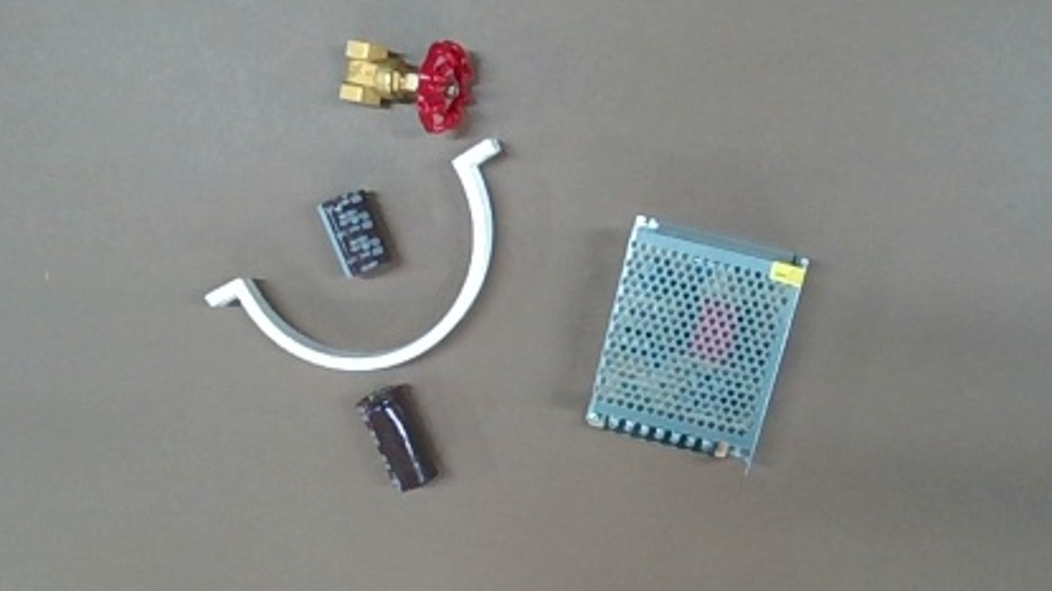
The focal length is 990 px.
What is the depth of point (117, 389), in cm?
62.8
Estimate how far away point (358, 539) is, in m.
0.636
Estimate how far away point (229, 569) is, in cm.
64.5
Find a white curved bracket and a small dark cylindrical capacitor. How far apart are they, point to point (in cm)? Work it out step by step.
White curved bracket: at (242, 290), depth ≈ 58.8 cm
Small dark cylindrical capacitor: at (389, 409), depth ≈ 59.6 cm
Difference in the image plane ≈ 11.3 cm
Depth difference = 59.6 - 58.8 = 0.8 cm
Distance = √(difference in the image plane² + depth difference²) = √(11.3² + 0.8²) = 11.3 cm
